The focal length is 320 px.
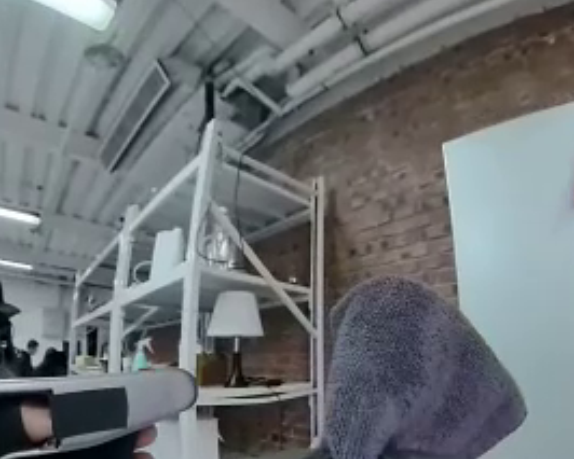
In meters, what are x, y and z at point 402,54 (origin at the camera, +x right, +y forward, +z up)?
(0.541, 1.530, 0.904)

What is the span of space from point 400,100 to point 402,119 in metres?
0.124

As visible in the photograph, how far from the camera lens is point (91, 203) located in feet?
12.867

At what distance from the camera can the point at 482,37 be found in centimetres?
126.1

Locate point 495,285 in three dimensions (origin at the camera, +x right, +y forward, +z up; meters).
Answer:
(0.305, 0.414, -0.076)

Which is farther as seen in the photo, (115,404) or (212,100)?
(212,100)

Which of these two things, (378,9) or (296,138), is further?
(296,138)

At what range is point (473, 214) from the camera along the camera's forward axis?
474 mm

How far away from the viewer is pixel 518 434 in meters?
0.316

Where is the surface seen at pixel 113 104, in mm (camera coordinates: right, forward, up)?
(-1323, 2422, 960)

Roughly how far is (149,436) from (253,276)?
42.63 inches

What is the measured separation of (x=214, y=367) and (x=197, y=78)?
1.638m

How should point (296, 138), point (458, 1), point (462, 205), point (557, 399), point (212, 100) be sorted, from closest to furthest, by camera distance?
point (557, 399)
point (462, 205)
point (458, 1)
point (212, 100)
point (296, 138)

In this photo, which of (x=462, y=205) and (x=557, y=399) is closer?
(x=557, y=399)

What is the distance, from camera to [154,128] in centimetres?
227.6

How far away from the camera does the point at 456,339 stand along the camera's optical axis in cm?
10.0

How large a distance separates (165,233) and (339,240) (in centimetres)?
80.5

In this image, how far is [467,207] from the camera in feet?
1.594

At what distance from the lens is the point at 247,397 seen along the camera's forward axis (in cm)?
106.0

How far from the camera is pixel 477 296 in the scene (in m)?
0.429

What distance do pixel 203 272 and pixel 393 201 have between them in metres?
0.820

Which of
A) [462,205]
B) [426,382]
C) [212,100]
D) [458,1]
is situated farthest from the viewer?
[212,100]

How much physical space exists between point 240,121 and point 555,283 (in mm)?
2002
